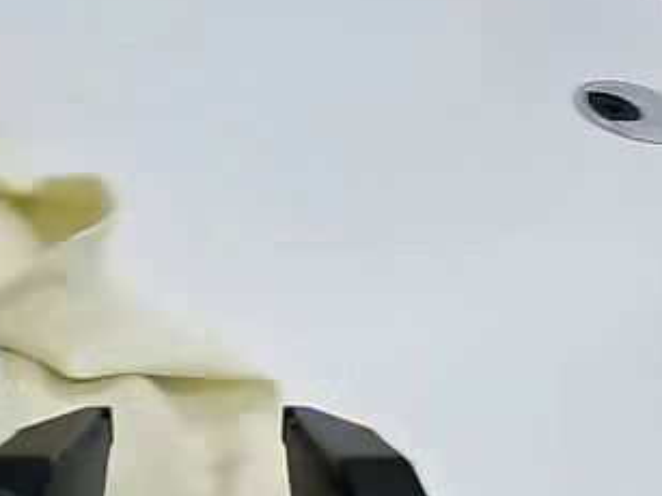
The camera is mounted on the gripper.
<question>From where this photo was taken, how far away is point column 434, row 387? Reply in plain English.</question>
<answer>The camera is 205 millimetres from point column 434, row 387.</answer>
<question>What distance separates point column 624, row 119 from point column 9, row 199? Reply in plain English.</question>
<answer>Straight line: 292 millimetres.</answer>
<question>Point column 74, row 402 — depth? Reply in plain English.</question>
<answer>It's roughly 166 millimetres from the lens.</answer>
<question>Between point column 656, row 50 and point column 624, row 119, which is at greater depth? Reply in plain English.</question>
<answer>My answer is point column 656, row 50.</answer>
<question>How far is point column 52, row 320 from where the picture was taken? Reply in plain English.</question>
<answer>Close to 184 millimetres.</answer>
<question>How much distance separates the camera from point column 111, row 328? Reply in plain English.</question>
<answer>Its depth is about 187 millimetres.</answer>
